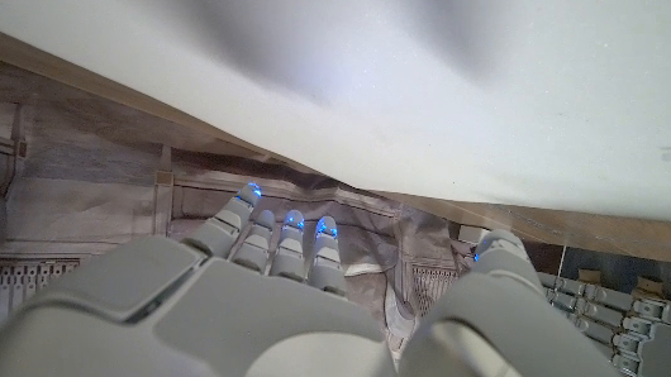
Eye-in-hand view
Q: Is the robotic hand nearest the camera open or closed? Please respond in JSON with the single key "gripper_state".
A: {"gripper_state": "open"}
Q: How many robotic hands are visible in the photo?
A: Two robotic hands are visible.
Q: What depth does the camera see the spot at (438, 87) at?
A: 18.0 centimetres
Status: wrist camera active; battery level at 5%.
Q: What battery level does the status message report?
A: The status message reports a battery level of 5%.
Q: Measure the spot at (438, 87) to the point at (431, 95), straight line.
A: 1.0 centimetres
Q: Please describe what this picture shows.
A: The picture shows a grey robotic hand with extended fingers and blue lights near some fingertips, beneath a large white surface, with part of another mechanical hand at the lower right and a brownish, panelled background.
